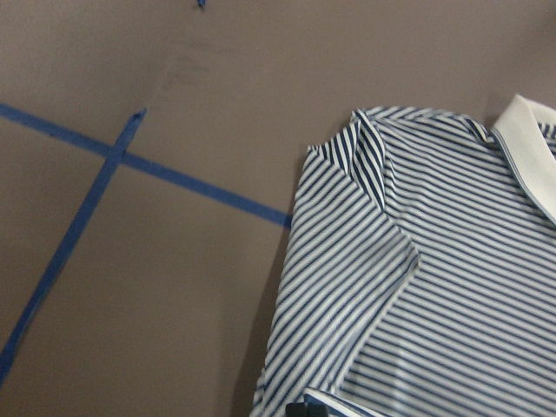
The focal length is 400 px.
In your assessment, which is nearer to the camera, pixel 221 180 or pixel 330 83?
pixel 221 180

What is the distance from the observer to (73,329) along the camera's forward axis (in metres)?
0.259

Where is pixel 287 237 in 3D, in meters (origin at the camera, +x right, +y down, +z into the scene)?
(0.007, 0.020, 0.296)

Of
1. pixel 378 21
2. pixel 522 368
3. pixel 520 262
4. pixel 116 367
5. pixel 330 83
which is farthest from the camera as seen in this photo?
pixel 378 21

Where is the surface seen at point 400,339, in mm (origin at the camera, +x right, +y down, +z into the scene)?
(83, 88, 277)

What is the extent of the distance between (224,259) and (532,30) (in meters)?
0.371

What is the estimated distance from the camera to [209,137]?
0.314m

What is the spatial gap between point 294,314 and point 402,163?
0.148 meters

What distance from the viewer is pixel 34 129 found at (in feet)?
0.980

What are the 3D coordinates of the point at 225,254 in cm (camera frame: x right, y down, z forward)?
(-3.8, 3.1, 28.7)

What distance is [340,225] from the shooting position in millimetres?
294

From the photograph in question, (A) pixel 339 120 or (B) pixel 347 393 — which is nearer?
(B) pixel 347 393

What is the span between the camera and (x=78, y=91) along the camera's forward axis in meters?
0.312

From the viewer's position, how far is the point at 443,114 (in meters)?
0.346

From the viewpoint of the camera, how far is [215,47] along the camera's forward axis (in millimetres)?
341

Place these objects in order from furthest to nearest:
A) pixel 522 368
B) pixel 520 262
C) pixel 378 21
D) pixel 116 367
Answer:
pixel 378 21, pixel 520 262, pixel 522 368, pixel 116 367

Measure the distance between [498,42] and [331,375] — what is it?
34.2cm

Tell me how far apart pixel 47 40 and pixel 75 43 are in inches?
0.85

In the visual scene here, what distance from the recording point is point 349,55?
0.356m

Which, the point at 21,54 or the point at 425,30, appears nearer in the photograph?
the point at 21,54

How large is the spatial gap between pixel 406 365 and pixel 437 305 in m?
0.048

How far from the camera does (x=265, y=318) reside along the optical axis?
10.89 inches

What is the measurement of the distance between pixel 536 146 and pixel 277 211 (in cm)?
22.6
